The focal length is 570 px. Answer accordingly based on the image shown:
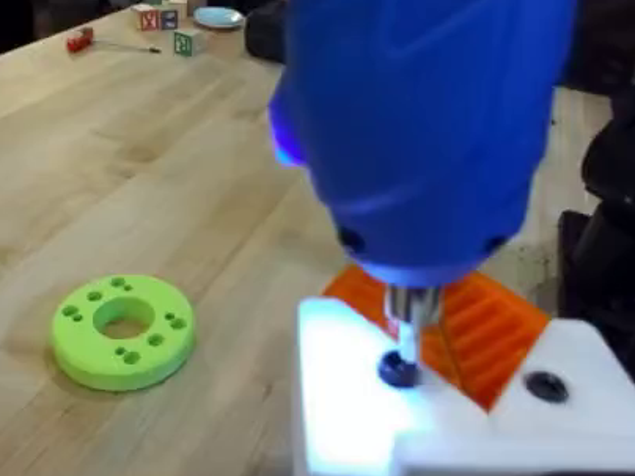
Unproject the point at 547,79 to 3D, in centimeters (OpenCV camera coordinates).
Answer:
(4.3, -3.0, 11.1)

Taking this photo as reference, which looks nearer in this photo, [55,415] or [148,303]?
[55,415]

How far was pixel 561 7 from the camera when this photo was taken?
0.338 feet

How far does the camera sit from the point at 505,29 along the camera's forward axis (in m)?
0.10

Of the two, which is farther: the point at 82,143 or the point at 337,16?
the point at 82,143

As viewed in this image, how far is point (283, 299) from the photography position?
423mm

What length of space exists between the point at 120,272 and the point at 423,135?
1.170 feet

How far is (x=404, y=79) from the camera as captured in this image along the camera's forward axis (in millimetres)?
104

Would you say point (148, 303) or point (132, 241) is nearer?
point (148, 303)

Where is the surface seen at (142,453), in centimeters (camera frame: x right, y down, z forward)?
(-9.6, 11.8, 30.7)

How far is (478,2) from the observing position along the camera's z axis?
3.84 inches

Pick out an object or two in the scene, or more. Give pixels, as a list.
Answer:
- screw [398, 368]

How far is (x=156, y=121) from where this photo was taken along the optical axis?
2.050 ft

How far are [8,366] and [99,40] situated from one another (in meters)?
0.62

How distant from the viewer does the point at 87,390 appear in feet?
1.09

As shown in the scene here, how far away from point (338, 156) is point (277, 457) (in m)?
0.25

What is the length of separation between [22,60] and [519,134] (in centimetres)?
76.8

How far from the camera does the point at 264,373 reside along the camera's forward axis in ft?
1.20
